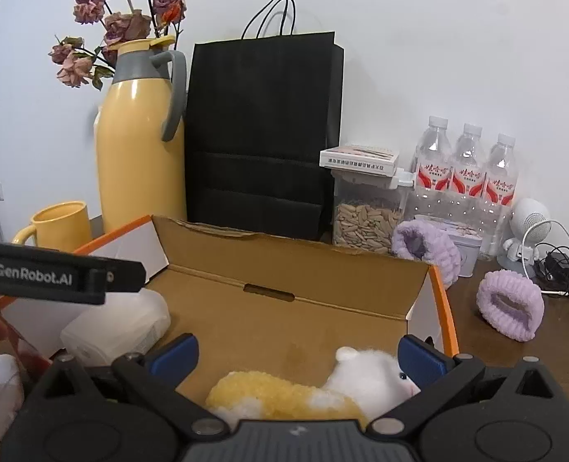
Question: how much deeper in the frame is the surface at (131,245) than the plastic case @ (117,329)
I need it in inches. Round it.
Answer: 5

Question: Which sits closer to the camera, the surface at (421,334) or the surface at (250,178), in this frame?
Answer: surface at (421,334)

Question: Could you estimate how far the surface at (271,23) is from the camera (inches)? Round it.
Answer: 19

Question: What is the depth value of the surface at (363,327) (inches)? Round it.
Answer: 11

